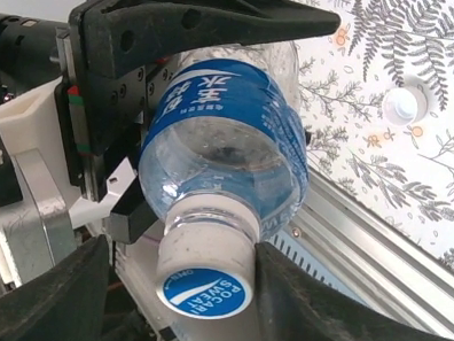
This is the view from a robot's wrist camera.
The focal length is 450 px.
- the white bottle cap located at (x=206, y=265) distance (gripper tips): 1.0 in
